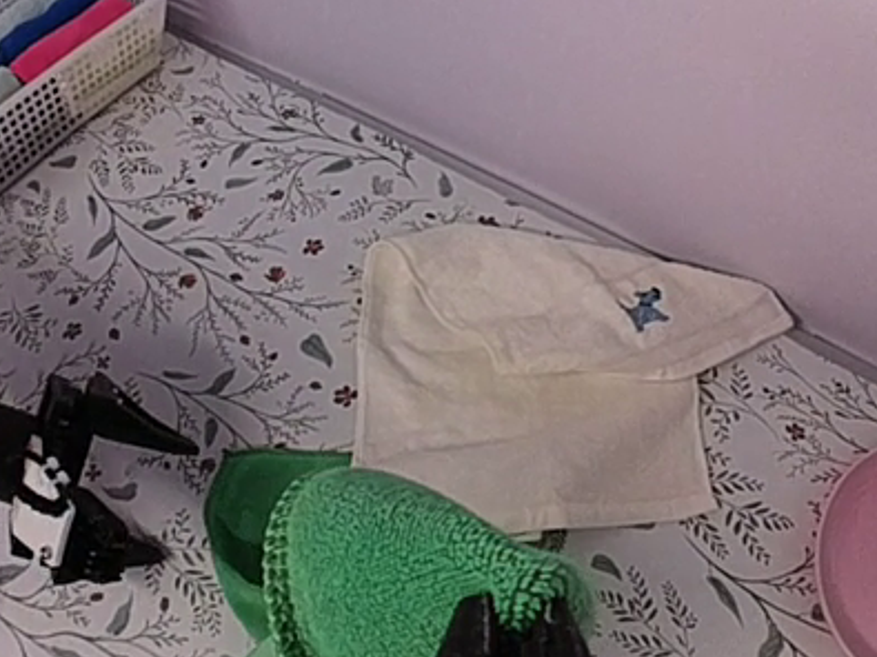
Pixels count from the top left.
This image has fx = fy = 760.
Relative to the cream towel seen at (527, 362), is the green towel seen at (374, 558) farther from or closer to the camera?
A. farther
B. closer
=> B
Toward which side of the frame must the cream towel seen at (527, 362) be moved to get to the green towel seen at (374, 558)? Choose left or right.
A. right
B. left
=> B
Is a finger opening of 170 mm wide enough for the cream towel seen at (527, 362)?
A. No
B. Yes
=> A
